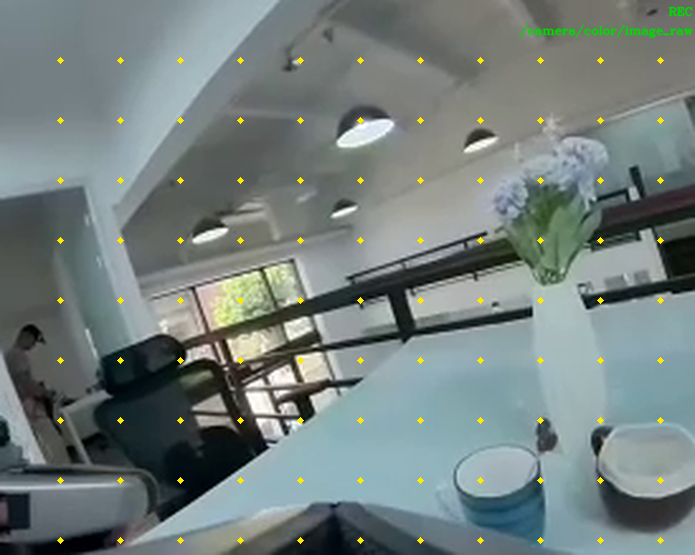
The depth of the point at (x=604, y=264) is 18.1 feet.
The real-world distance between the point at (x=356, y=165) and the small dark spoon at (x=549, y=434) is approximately 22.6 feet.
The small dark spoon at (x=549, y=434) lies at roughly 0.9 feet from the camera.
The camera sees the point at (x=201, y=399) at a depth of 4.6 feet.
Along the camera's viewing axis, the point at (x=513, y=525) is 0.9 feet out.
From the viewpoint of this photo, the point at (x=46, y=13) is 6.6 feet away.
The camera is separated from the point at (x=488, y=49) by 16.7 feet.
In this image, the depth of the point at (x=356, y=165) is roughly 22.4 feet.
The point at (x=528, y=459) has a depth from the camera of 1.0 feet.
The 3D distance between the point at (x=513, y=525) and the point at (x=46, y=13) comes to 11.6 feet.
